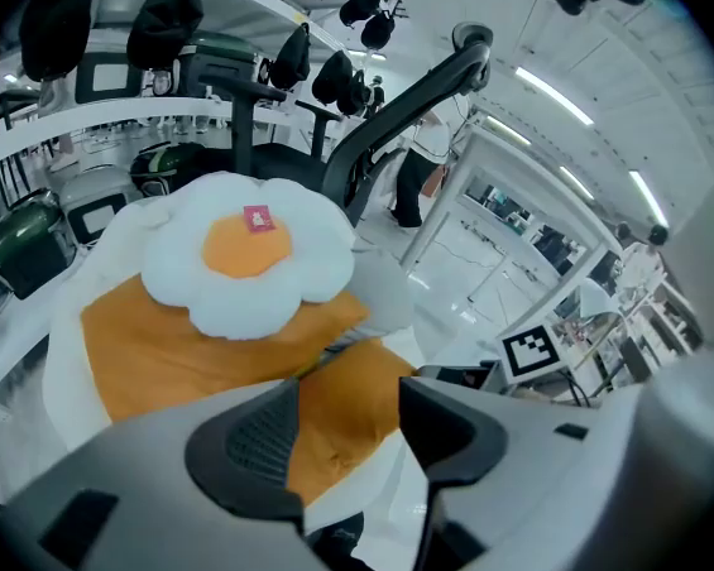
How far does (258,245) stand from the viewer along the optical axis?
0.821ft

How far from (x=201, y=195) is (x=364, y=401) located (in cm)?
40.9

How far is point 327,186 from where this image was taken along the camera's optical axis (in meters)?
0.451

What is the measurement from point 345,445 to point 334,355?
0.804ft

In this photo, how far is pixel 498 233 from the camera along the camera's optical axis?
0.524 m

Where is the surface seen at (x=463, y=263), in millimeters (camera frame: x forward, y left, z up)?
(1791, -1070, 222)

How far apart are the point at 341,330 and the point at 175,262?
300mm

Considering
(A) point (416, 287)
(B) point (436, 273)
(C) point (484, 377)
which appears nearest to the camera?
(C) point (484, 377)

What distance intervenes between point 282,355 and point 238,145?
486mm

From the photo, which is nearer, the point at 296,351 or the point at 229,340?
the point at 229,340

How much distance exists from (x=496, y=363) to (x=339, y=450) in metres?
0.220

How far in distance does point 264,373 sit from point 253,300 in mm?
131

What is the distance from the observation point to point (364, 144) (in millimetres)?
404

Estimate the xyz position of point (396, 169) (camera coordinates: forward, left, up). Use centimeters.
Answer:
(153.4, -35.5, 102.7)

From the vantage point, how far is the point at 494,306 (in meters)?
1.429

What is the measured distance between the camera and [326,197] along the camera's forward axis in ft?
1.492

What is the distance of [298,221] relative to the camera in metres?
0.304

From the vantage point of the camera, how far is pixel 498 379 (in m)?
0.167

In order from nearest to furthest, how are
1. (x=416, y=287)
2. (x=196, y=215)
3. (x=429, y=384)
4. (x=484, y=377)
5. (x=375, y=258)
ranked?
(x=429, y=384)
(x=484, y=377)
(x=196, y=215)
(x=375, y=258)
(x=416, y=287)

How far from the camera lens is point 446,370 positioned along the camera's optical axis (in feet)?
0.751

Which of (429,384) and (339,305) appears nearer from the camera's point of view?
(429,384)

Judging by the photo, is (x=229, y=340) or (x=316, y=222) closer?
(x=229, y=340)

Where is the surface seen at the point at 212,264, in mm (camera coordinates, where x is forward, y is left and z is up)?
(221, 196, 29)
